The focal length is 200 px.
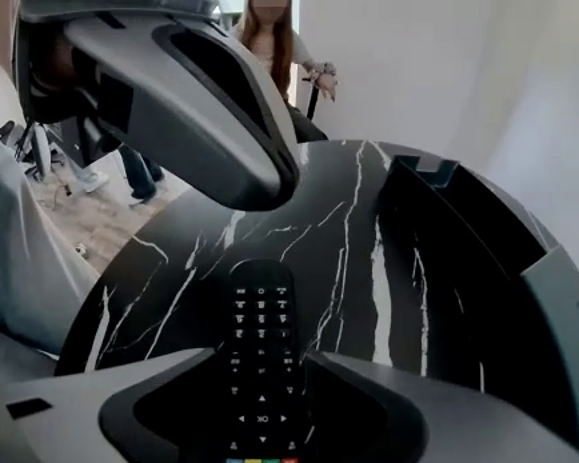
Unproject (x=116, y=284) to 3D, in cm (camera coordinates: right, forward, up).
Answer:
(-16.2, 14.5, -4.8)

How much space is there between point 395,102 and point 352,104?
326 mm

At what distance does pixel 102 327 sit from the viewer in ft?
0.381

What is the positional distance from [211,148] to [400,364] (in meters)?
0.176

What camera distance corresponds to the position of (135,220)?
130.5cm

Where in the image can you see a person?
(275, 28)

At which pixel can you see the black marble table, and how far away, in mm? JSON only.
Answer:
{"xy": [170, 276], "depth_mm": 157}

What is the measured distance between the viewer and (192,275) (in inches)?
6.27

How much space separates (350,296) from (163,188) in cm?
188.2

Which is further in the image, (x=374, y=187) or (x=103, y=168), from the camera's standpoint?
(x=103, y=168)

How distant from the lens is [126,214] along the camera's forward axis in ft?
4.429

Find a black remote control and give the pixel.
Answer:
(259,383)

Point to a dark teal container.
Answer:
(475,290)

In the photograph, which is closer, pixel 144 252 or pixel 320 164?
pixel 144 252

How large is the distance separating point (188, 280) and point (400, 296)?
0.185 meters

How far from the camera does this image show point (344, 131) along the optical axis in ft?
5.342

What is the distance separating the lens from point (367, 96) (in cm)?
140.3

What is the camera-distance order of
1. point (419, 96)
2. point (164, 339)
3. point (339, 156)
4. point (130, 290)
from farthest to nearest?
point (419, 96) > point (339, 156) > point (130, 290) > point (164, 339)

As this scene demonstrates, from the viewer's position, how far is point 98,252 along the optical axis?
108.2 centimetres

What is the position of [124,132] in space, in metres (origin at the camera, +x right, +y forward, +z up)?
(-0.060, 0.058, 0.040)

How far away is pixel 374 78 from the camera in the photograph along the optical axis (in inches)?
51.14
